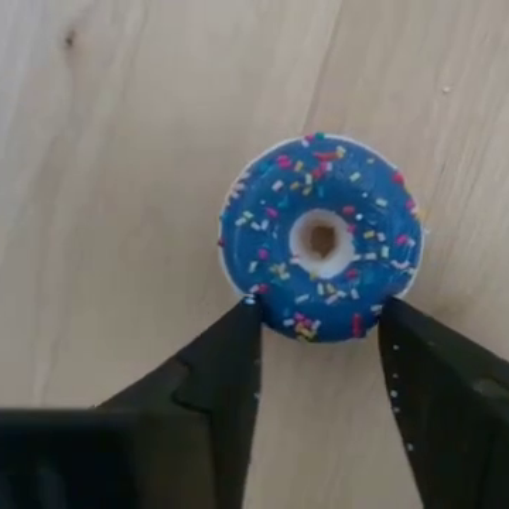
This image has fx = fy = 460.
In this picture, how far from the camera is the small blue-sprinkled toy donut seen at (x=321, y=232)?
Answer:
10.3 cm.
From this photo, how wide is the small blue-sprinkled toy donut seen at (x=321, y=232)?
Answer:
4.2 cm.
